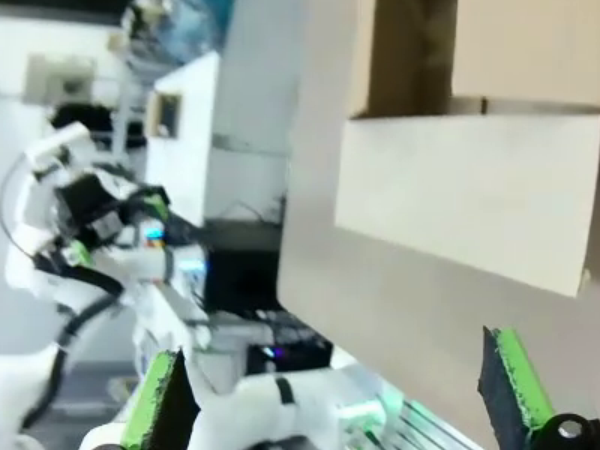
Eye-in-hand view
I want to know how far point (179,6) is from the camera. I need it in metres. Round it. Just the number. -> 4.00
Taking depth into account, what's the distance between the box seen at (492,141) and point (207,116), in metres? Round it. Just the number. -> 1.45
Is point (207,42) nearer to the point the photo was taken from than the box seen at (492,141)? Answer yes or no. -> No
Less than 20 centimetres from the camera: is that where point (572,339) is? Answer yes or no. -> No
